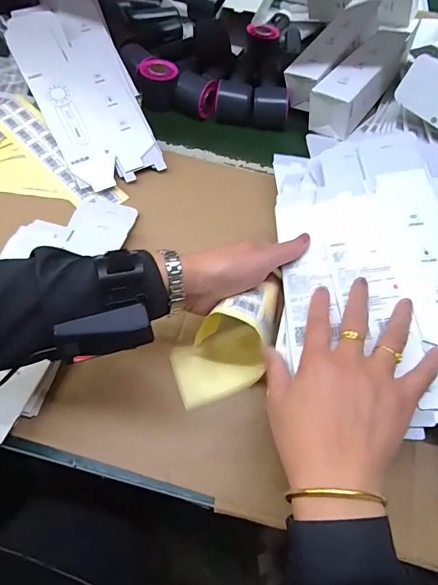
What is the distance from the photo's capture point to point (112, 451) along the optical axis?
41.3cm

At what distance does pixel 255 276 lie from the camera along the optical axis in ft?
1.231

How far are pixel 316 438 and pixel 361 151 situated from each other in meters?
0.321

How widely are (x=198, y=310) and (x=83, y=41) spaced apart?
49.3 cm

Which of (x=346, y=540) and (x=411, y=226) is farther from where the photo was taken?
(x=411, y=226)

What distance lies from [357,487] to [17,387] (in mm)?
322

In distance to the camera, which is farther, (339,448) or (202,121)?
(202,121)

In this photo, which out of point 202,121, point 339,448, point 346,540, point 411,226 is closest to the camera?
point 346,540

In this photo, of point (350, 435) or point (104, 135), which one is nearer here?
point (350, 435)

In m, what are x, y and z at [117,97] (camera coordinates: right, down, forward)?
(-0.143, -0.278, 0.583)

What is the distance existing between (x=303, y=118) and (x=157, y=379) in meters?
0.470

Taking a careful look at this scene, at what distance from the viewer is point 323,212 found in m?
0.425

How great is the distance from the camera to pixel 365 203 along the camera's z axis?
42.2 centimetres

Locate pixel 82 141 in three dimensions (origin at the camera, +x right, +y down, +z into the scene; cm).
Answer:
(-18.4, -20.5, 56.2)

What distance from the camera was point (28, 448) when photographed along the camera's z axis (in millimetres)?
405

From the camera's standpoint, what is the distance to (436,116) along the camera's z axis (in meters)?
0.510

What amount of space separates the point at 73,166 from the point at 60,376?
28.3 centimetres

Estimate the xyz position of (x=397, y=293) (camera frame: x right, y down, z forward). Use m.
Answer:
(0.165, 0.001, 0.372)

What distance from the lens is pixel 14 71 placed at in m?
0.657

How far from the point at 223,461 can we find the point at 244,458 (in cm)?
2.0

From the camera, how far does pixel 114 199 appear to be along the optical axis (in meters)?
0.553

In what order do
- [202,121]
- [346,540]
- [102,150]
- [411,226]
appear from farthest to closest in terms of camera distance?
[202,121], [102,150], [411,226], [346,540]

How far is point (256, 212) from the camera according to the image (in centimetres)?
52.1
